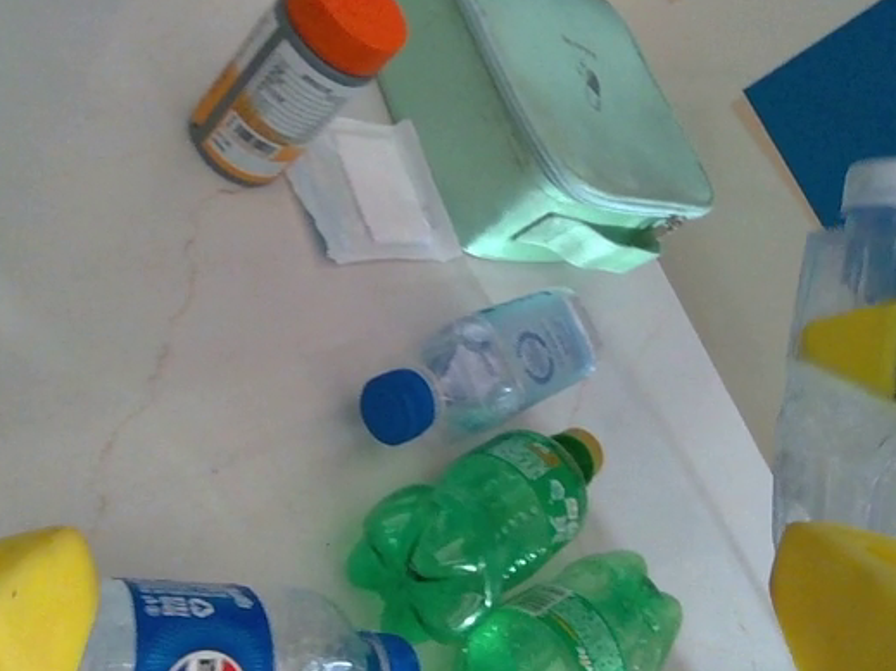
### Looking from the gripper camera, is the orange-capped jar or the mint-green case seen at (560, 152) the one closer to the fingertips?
the orange-capped jar

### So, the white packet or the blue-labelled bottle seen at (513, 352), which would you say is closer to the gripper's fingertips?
the blue-labelled bottle

